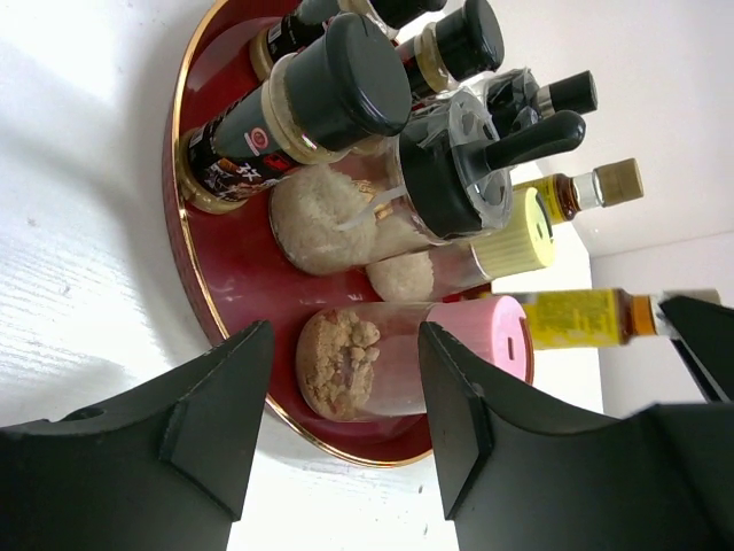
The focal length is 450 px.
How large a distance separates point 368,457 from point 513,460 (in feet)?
0.617

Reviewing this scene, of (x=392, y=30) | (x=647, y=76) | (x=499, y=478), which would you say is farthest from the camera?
(x=647, y=76)

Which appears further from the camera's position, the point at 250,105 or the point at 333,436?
the point at 333,436

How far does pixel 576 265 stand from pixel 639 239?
0.176 metres

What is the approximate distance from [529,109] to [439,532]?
29.0 centimetres

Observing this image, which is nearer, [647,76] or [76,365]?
[76,365]

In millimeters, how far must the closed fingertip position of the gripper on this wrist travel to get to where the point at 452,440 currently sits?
59

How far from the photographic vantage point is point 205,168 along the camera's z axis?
0.183 meters

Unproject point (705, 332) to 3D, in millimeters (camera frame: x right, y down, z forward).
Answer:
(187, 27, 238)

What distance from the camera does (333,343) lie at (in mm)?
229

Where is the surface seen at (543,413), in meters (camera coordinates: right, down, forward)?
(0.030, 0.022, 0.073)

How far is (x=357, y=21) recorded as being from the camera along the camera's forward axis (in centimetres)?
14.2

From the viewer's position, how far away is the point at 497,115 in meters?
0.280

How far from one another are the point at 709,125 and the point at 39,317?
766 mm

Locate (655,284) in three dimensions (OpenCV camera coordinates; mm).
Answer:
(562, 4, 838)

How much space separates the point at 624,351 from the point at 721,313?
668 millimetres

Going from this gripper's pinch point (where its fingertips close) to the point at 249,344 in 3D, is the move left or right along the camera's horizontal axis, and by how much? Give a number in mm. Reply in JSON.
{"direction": "left", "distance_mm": 26}

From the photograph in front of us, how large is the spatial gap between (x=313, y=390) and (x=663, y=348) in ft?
2.607

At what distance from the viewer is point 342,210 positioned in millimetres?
218

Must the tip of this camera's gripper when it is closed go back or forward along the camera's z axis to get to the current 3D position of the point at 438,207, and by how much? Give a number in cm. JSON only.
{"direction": "forward", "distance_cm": 3.4}

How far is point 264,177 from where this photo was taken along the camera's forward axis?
0.178m

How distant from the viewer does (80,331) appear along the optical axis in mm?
161

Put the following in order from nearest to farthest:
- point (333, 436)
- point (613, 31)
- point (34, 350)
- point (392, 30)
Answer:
point (34, 350) → point (392, 30) → point (333, 436) → point (613, 31)

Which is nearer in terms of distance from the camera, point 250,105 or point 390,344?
point 250,105

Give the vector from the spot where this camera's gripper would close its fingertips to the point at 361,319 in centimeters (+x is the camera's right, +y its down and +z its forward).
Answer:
(0.6, 0.3, 8.0)

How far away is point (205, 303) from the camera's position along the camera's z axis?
177mm

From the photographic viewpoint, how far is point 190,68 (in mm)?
211
